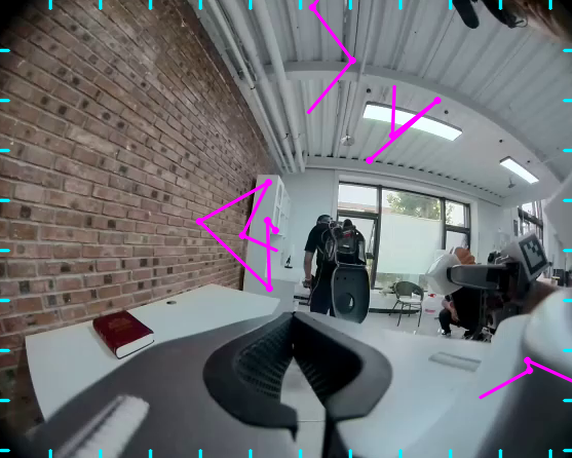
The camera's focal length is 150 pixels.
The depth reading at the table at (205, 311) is 0.73 m.
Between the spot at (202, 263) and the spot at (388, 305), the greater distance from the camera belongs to the spot at (388, 305).
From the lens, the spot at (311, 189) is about 2.95 m away.
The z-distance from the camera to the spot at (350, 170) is 2.91 m.
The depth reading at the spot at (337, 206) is 2.86 m.
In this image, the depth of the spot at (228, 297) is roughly 0.98 m.
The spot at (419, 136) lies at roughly 1.74 m from the camera.
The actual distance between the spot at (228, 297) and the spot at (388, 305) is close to 2.92 m.
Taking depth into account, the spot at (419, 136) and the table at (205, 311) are 3.27 m apart.
